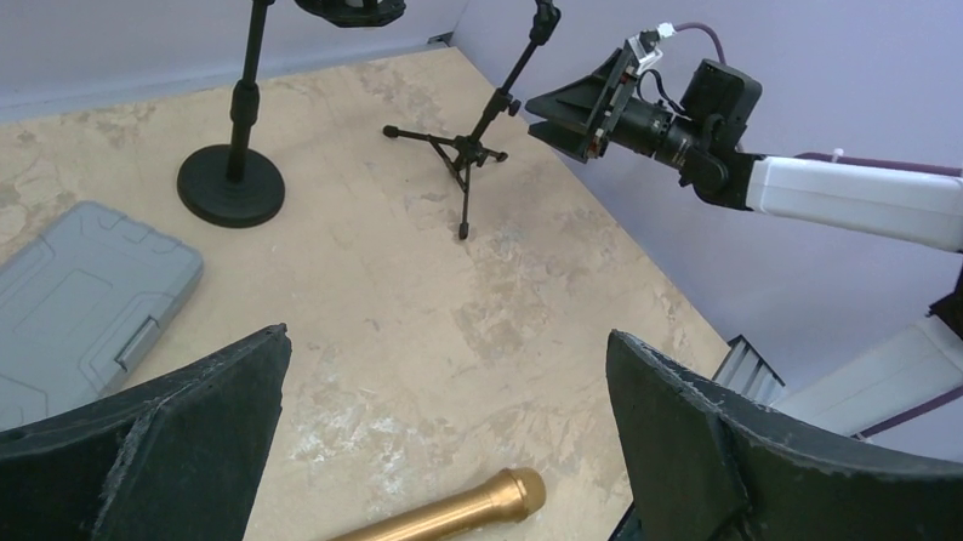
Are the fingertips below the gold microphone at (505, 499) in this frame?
no
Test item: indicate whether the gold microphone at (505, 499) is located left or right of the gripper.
right
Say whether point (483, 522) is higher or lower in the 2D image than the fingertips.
lower
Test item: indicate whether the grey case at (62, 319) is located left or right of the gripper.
left
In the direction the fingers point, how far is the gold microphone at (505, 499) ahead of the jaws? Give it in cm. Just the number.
7.1
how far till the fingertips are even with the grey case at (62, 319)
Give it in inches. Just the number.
5.7
